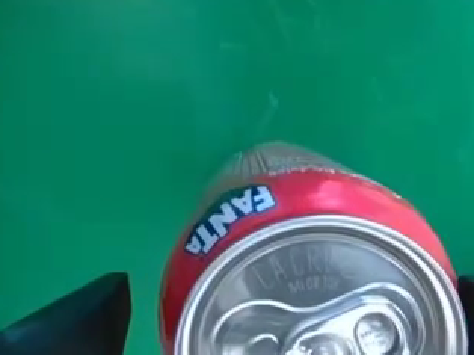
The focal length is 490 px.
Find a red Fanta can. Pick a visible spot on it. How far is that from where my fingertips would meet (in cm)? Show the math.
Where the fingertips would meet: pixel (294, 293), depth ~ 11.0 cm
Red Fanta can: pixel (313, 333), depth ~ 8.9 cm
Forward = object depth - fingertip depth = 8.9 - 11.0 = -2.1 cm
Right of the fingertips ~ 0.2 cm
Down from the fingertips ~ 0.4 cm
Total distance = sqrt(forward**2 + right**2 + down**2) = sqrt((-2.1)**2 + 0.2**2 + 0.4**2) = 2.1 cm
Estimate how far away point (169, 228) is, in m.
0.207
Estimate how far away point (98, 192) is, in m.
0.205
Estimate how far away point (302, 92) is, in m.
0.196
